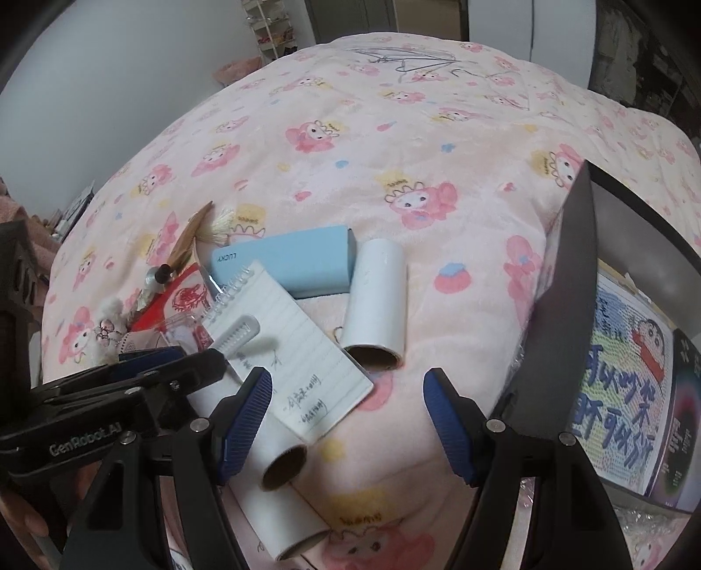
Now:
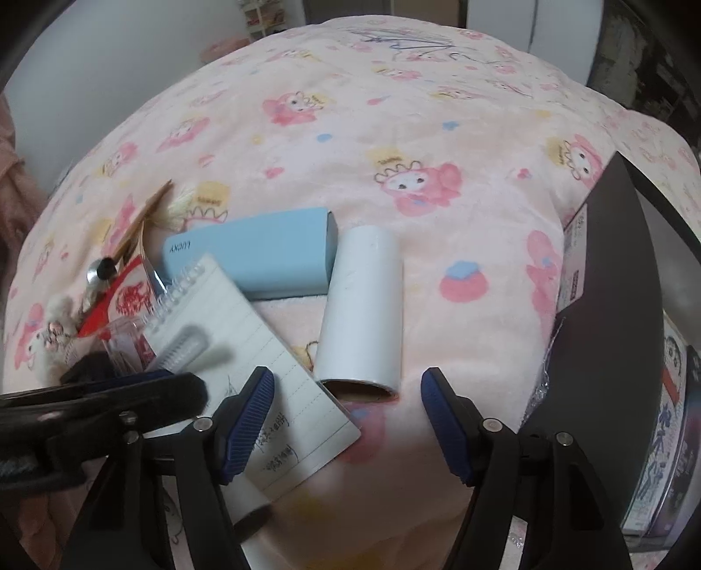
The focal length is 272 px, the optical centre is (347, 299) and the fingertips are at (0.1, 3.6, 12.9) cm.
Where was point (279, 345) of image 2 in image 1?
[315, 324]
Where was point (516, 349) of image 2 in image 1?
[493, 326]
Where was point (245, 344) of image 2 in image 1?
[290, 325]
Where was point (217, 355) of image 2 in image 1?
[264, 337]
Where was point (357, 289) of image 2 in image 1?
[372, 285]
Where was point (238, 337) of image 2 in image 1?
[281, 321]
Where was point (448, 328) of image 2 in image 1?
[440, 312]
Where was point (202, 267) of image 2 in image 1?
[252, 270]
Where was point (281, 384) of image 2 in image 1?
[315, 352]
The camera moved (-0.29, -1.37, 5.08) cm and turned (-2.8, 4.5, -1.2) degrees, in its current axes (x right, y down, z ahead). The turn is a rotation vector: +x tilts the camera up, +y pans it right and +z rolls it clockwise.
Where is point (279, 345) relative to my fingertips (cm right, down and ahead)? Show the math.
Match in image 1: (315, 324)
Lens distortion: small
Corrected for the turn = (315, 324) rotated by (2.8, -4.5, 1.2) degrees = (293, 310)
Shift in y = 310 - 345 = -35 px
Pixels from centre = 310 - 299 = 11 px
Depth = (focal length * move down - pixels from centre * move ahead) / shift = (272 * (-1.37) - 11 * 5.08) / (-35) = (-372.64 - 55.88) / (-35) = -428.52 / (-35) = 12.2 cm
Right of the camera ≈ -3.2 cm
Down from the camera ≈ 2.2 cm
From the fingertips = (right, down, depth) - fingertips = (-3.2, 2.2, 12.2) - (0.1, 3.6, 12.9) = (-3.3, -1.4, -0.7) cm
Between the fingers? maybe
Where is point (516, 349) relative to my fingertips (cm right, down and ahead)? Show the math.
Match in image 1: (493, 326)
Lens distortion: too large to triangulate
Depth by eye ≈ 12.1 cm
Right of the camera ≈ 8.9 cm
Down from the camera ≈ 2.6 cm
From the fingertips = (right, down, depth) - fingertips = (8.9, 2.6, 12.1) - (0.1, 3.6, 12.9) = (8.8, -1.0, -0.8) cm
Between the fingers? no
